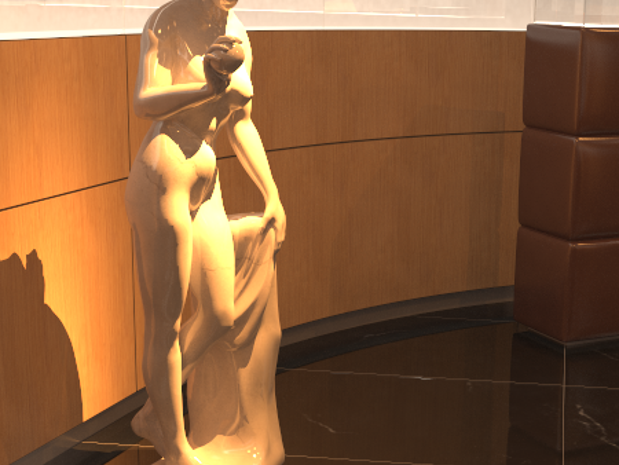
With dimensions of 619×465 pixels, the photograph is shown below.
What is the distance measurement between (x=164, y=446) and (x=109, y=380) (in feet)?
2.04

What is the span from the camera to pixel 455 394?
16.5ft

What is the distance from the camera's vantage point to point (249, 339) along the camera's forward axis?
4.07 metres

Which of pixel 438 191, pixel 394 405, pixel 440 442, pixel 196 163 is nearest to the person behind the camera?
pixel 196 163

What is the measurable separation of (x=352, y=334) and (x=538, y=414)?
1354 millimetres

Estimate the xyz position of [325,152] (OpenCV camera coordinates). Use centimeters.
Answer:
(8, -37, 568)

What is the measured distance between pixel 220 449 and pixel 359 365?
55.9 inches

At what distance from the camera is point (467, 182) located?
625cm

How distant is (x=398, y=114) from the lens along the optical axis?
19.5ft

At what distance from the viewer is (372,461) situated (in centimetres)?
432

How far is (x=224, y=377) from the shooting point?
413cm

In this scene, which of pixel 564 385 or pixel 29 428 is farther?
pixel 564 385

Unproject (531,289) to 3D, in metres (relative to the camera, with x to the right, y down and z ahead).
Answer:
(1.08, 0.28, 5.85)

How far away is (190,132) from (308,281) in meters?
2.06

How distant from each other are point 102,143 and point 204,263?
781 mm

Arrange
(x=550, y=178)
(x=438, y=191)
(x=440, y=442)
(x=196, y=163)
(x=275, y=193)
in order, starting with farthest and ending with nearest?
(x=438, y=191) → (x=550, y=178) → (x=440, y=442) → (x=275, y=193) → (x=196, y=163)

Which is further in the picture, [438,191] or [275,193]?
[438,191]

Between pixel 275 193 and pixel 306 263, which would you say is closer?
pixel 275 193

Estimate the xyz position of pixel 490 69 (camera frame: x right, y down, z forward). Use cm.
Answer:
(92, -83, 619)

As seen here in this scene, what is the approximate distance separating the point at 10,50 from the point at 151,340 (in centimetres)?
99

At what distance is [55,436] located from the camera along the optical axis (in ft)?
14.1

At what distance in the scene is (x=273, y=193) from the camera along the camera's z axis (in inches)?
159

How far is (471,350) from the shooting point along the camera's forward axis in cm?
567
